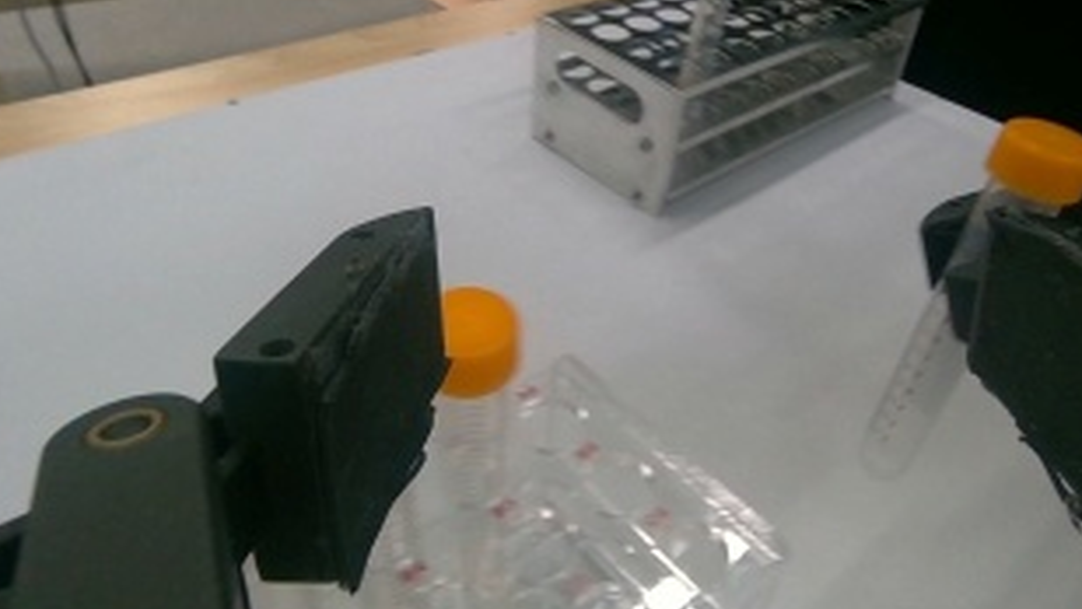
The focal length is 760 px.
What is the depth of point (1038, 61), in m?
1.006
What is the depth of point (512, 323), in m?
0.149
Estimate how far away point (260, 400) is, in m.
0.065
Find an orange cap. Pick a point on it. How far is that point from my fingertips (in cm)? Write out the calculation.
Where the fingertips would meet: pixel (696, 258), depth ≈ 11.2 cm
Orange cap: pixel (477, 313), depth ≈ 14.9 cm
Forward = object depth - fingertip depth = 14.9 - 11.2 = 3.7 cm
Right of the fingertips ≈ -3.9 cm
Down from the fingertips ≈ 1.1 cm
Total distance = √(forward² + right² + down²) = √(3.7² + (-3.9)² + 1.1²) = 5.5 cm
